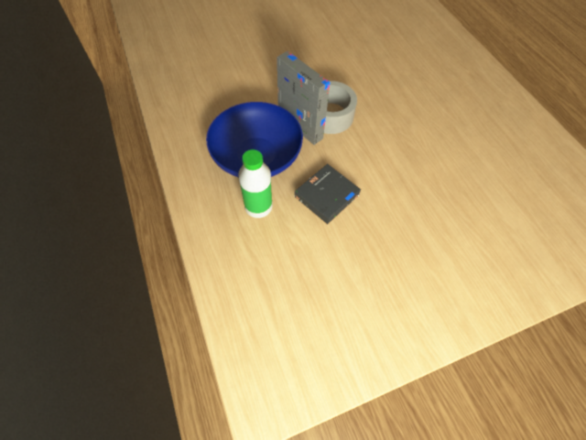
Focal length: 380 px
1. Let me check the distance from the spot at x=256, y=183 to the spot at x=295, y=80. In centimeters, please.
22
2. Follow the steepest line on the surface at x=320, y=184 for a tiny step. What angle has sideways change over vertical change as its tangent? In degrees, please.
90
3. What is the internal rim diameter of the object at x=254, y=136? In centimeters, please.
18
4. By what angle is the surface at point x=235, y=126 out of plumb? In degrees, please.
55
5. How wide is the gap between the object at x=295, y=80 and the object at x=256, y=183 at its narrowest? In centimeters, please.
15
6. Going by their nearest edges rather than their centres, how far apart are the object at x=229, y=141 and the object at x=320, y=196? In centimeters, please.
4
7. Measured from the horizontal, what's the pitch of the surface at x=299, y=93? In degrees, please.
90
